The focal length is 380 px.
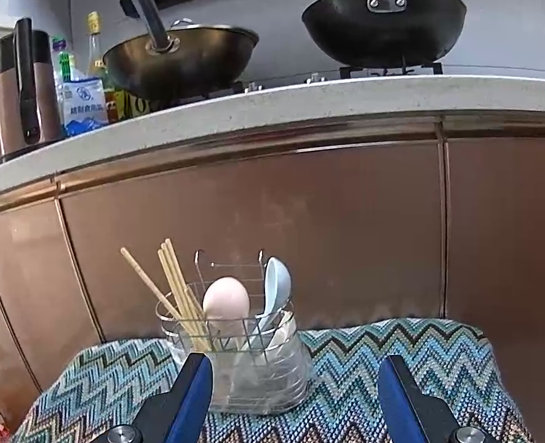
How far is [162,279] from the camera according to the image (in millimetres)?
561

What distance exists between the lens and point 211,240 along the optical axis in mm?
530

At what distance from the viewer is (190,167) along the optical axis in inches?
19.83

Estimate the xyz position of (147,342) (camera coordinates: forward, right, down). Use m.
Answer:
(0.576, -0.207, 0.193)

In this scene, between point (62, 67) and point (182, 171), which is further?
point (62, 67)

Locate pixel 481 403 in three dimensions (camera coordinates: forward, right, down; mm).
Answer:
(319, 218, 186)

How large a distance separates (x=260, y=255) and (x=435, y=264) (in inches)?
9.72

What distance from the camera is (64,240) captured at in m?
0.570

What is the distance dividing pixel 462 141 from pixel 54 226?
634mm

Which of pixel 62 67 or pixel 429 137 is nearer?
pixel 429 137

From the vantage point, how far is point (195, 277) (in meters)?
0.551

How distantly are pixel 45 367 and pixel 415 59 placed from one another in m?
0.981

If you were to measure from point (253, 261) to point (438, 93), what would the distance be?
336 mm

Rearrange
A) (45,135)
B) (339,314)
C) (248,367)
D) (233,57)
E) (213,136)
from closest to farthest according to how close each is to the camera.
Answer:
(248,367) < (213,136) < (339,314) < (45,135) < (233,57)

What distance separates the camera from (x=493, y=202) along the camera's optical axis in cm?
45.7

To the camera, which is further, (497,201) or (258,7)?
(258,7)

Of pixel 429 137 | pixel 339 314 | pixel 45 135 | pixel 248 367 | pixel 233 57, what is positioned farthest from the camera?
pixel 233 57

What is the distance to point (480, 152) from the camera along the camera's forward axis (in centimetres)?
44.2

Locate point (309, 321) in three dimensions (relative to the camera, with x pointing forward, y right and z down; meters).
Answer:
(0.545, 0.055, 0.147)

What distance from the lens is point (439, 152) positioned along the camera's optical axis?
1.480 feet

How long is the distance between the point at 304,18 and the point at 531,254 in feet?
1.893

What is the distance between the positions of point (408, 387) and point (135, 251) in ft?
1.717

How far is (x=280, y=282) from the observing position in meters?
0.360
